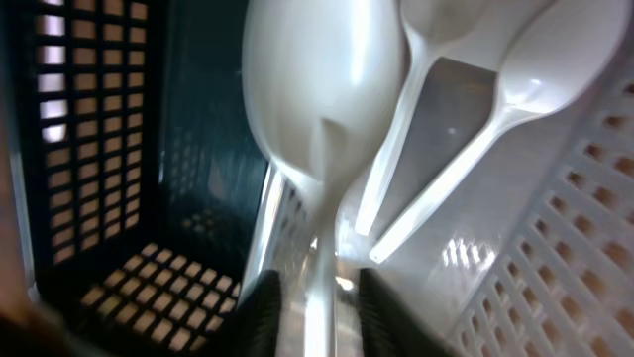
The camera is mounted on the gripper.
* **the white utensil handle at (426, 203) forward separation from the jaw tips along the gripper's axis:** 3.5 in
* **fingertip-to-white spoon at (562, 51) displacement:** 4.3 in right; 2.5 in up; 3.2 in forward
* **the white utensil handle at (426, 203) L/R of the fingertips:** Right
